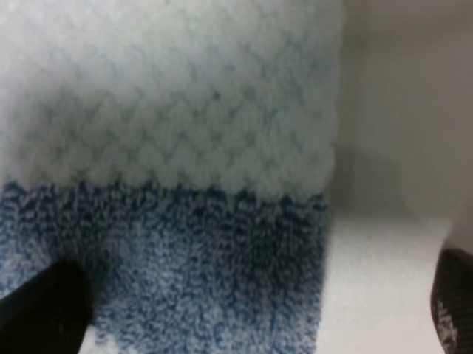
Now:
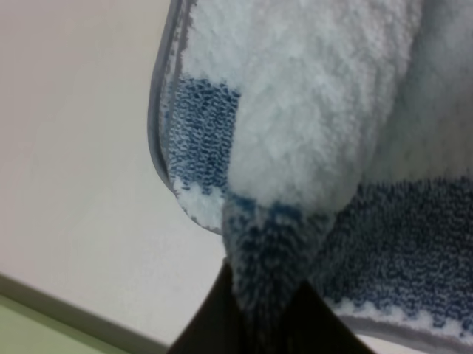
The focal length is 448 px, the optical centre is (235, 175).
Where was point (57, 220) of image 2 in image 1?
out of view
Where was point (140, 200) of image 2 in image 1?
out of view
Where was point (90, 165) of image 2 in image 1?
out of view
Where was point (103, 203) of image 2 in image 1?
out of view
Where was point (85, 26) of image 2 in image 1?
out of view
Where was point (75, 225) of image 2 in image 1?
out of view
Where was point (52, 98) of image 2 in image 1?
out of view
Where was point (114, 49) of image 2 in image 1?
out of view
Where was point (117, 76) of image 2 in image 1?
out of view
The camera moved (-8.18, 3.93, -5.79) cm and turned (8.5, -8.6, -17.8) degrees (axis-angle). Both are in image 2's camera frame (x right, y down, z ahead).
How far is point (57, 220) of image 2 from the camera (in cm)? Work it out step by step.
Same point in image 1: out of view, so can't triangulate
Estimated depth ~ 23.2 cm
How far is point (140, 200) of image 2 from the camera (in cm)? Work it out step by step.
Same point in image 1: out of view, so can't triangulate
Estimated depth ~ 21.3 cm
